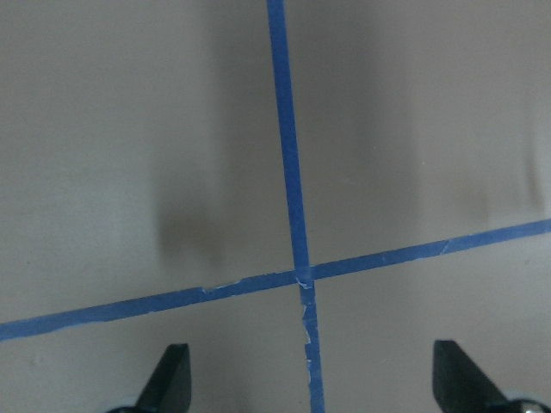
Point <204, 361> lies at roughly 25 cm from the camera.
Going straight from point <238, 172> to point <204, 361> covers 12 cm.
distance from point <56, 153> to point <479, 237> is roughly 28 cm
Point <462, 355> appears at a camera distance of 13 cm.
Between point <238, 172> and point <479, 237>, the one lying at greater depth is point <479, 237>.
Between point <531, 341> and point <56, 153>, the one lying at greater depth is point <531, 341>.
